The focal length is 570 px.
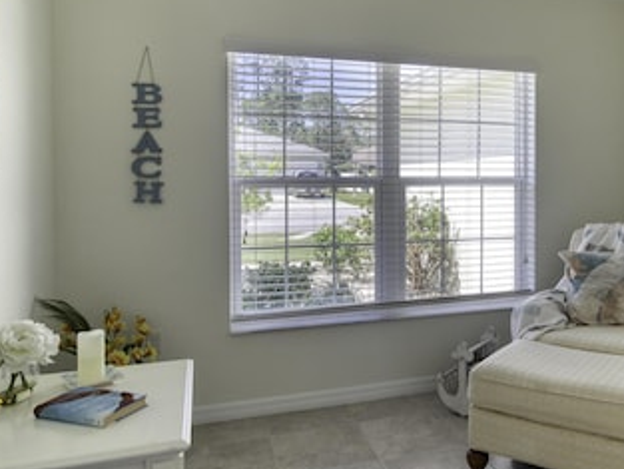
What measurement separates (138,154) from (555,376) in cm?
208

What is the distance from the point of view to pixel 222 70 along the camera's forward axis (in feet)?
9.44

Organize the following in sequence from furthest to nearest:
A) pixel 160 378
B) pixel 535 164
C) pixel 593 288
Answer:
pixel 535 164
pixel 593 288
pixel 160 378

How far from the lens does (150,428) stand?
1.60 metres

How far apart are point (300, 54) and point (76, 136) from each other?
1.08m

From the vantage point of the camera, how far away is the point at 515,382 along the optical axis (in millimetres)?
2090

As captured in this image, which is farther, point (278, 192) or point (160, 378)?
point (278, 192)

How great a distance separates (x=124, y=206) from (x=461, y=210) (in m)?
1.74

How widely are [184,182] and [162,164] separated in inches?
5.0

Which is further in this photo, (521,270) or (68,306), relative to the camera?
(521,270)

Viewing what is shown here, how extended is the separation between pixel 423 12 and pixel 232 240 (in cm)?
158

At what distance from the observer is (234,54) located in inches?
114

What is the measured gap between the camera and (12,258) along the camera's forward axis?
2.26 m

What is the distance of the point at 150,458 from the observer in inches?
59.3

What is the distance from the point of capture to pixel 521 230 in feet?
10.9

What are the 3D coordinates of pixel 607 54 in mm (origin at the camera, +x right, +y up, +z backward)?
(1848, 1126, -3231)

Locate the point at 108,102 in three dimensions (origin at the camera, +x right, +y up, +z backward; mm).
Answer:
(-899, 617, -2828)

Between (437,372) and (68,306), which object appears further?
(437,372)

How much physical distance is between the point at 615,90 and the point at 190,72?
2.51 meters

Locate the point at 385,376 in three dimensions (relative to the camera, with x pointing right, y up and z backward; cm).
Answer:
(42, -76, -319)

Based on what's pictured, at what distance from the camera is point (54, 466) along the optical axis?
1462 mm

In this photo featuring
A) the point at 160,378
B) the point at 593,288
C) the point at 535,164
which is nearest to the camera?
the point at 160,378

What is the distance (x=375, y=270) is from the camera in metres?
3.18
